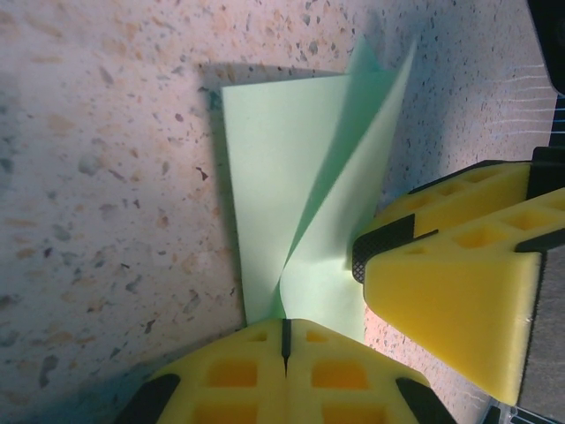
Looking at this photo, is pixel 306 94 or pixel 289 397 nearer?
pixel 289 397

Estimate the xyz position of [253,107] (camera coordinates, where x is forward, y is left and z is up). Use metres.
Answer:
(0.079, 0.007, 0.024)

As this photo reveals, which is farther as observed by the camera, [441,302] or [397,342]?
[397,342]

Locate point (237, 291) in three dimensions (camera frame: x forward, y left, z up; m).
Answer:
(0.084, 0.011, -0.019)

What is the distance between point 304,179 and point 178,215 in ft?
0.129

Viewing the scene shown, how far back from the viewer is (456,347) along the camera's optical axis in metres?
0.079

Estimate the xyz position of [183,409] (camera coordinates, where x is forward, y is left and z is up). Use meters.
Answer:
(0.055, 0.016, -0.032)

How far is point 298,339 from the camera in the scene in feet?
0.252

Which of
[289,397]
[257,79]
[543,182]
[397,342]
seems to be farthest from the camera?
[397,342]

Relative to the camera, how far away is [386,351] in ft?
0.523

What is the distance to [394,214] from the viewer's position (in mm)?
118

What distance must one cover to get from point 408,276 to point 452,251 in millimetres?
12

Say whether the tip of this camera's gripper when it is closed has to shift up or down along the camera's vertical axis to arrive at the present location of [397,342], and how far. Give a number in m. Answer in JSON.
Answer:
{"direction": "down", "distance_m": 0.030}

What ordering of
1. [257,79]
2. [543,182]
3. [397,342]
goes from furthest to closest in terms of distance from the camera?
[397,342], [543,182], [257,79]

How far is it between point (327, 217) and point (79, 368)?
0.072 m

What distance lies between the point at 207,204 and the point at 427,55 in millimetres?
124

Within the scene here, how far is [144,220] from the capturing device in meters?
0.064

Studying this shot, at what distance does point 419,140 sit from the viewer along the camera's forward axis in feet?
0.498

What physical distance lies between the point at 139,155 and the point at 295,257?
52 mm

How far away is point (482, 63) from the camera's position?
0.669 feet

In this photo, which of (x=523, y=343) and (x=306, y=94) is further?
(x=306, y=94)

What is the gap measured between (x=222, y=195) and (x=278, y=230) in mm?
21

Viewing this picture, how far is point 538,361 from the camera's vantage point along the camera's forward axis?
0.072 meters

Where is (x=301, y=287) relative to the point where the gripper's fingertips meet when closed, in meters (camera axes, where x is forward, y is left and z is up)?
(0.008, -0.004, 0.012)

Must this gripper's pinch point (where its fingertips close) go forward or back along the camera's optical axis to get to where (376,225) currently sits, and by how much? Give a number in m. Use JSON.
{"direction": "forward", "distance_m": 0.021}

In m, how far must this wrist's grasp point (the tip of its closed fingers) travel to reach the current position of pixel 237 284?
0.022

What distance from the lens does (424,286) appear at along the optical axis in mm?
82
